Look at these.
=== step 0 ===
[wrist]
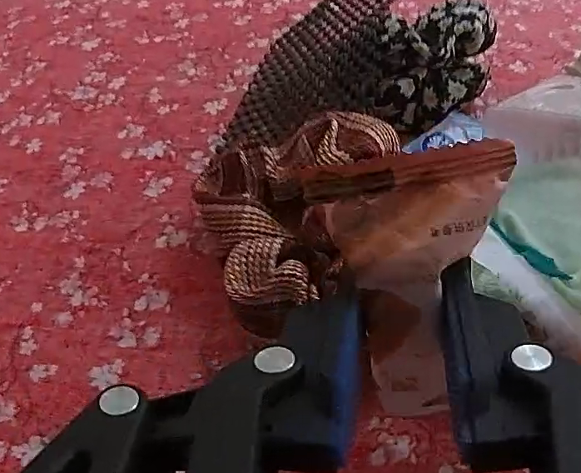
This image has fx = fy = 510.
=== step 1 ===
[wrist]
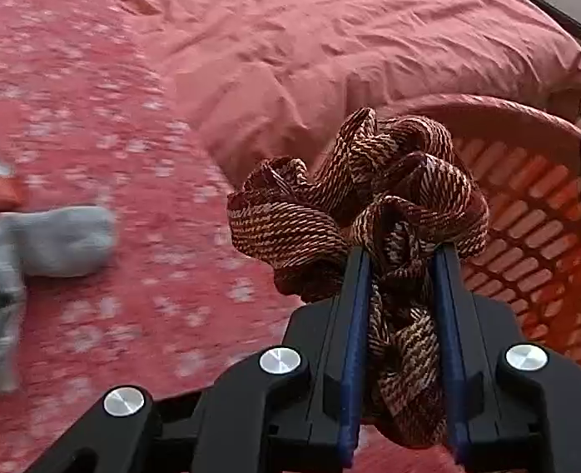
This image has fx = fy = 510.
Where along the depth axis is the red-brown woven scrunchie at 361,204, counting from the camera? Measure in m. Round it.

About 0.14 metres from the camera.

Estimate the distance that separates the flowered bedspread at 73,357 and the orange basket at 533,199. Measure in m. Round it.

Approximately 0.37 metres.

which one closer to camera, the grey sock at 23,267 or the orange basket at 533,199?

Looks like the grey sock.

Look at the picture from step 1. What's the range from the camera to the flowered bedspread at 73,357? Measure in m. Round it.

0.20 metres, roughly.

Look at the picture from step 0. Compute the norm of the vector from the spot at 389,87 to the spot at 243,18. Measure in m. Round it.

Straight line: 0.14 metres.

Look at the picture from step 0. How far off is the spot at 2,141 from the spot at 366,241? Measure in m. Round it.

About 0.22 metres.

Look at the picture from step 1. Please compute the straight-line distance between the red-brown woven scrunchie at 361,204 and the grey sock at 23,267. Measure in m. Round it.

Somewhere around 0.15 metres.

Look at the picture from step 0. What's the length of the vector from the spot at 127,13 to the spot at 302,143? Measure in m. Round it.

~0.20 metres

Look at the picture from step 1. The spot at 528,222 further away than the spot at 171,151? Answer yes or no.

yes

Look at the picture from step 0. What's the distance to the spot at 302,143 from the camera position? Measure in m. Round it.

The camera is 0.18 metres from the spot at 302,143.

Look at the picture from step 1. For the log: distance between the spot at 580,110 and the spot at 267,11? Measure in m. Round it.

0.87 metres or so.

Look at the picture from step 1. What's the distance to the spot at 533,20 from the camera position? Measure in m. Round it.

I'd estimate 1.06 metres.

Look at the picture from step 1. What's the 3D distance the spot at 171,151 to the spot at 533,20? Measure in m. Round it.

Roughly 1.11 metres.

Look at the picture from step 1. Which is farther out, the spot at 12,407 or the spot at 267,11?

Farther: the spot at 267,11

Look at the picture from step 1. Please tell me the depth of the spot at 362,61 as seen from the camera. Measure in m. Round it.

Looks like 0.81 metres.

